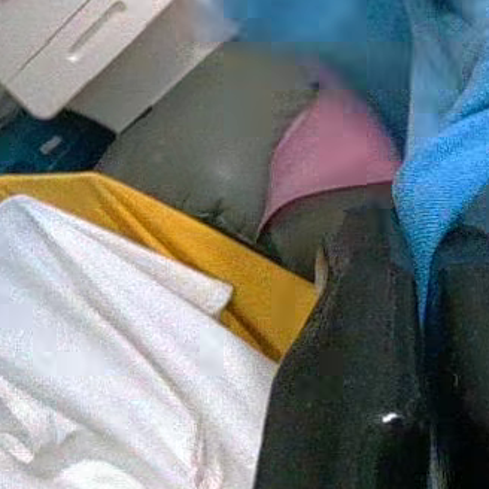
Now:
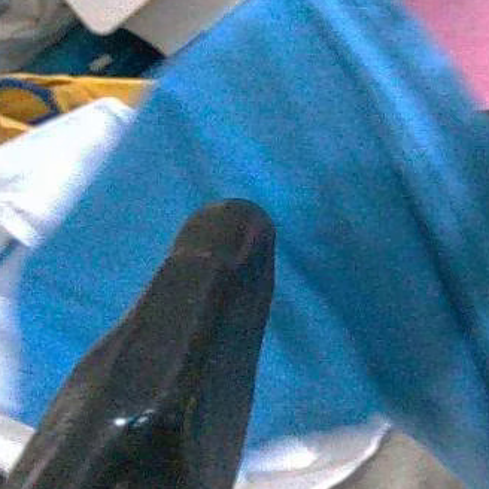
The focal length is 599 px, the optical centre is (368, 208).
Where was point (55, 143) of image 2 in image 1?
out of view
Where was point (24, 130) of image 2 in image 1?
out of view
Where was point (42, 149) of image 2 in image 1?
out of view
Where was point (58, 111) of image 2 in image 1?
out of view
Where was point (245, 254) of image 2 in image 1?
on the gripper
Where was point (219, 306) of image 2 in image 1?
on the gripper
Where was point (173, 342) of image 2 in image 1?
on the gripper
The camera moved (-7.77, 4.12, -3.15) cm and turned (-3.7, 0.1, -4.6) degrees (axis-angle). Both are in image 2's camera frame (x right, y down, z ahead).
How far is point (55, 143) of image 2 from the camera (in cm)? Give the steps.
Match in image 1: out of view, so can't triangulate
Estimated depth ≈ 64.8 cm
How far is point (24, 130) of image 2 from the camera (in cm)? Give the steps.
Match in image 1: out of view, so can't triangulate
Estimated depth ≈ 72.1 cm
